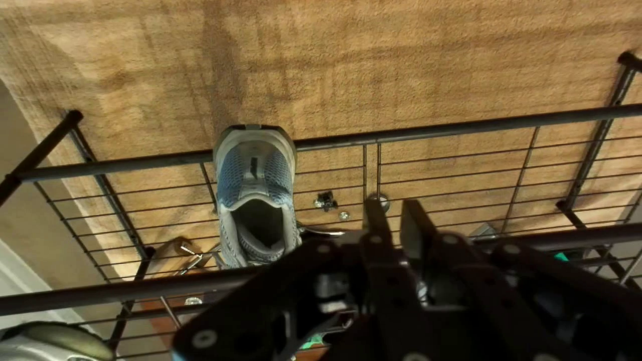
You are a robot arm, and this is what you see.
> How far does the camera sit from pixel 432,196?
66.1 cm
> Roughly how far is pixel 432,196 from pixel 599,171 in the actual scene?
29.0 cm
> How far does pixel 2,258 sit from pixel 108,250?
155.3 cm
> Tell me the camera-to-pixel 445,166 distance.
61.8 cm
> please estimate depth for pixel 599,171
64.4 cm
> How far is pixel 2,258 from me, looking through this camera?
174.7 cm
